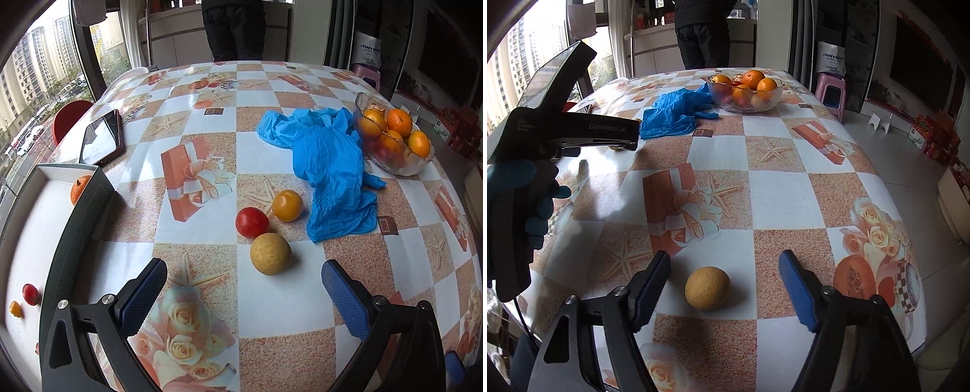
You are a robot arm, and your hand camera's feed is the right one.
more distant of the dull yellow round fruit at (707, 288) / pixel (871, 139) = pixel (871, 139)
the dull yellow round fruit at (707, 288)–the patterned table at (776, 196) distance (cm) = 10.0
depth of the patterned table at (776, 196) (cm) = 15.7
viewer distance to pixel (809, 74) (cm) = 112.4
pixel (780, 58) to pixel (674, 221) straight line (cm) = 158.7
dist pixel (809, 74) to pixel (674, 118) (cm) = 153.3
